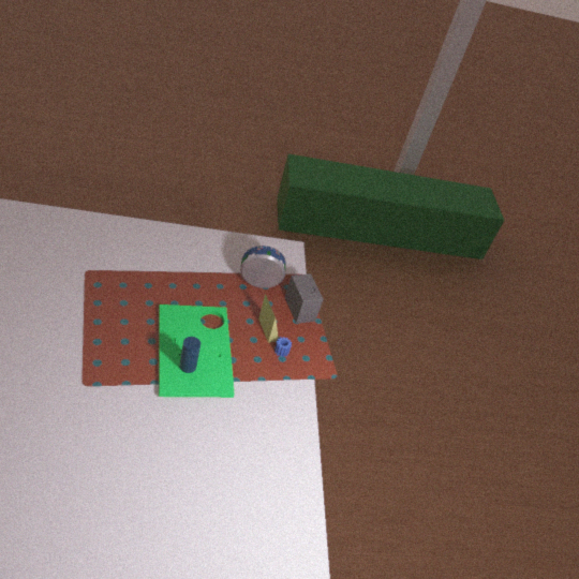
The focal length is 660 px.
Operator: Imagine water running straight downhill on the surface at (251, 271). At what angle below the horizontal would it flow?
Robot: 90°.
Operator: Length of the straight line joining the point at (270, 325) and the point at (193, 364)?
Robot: 16.3 centimeters.
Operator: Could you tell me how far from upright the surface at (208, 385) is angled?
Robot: 90°.
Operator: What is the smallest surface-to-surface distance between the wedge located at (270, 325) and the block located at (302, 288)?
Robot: 4.7 centimeters.
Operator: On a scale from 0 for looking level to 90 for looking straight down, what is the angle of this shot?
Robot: 43°.
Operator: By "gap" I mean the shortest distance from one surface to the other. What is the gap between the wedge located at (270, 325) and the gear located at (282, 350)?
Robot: 1.0 centimeters.
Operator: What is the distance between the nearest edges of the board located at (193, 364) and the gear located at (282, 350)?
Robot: 8.0 centimeters.
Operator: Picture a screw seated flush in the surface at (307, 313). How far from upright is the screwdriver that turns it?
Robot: 90°.
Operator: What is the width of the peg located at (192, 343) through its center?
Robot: 2.8 centimeters.
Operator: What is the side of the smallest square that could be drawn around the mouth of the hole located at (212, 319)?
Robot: 4.4 centimeters.
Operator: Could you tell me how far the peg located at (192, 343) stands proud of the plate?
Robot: 6.0 centimeters.
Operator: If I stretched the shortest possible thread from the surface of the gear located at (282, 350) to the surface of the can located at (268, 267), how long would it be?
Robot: 13.4 centimeters.
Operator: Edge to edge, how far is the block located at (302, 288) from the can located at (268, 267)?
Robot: 1.7 centimeters.
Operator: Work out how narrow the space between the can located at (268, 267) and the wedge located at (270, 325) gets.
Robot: 7.1 centimeters.
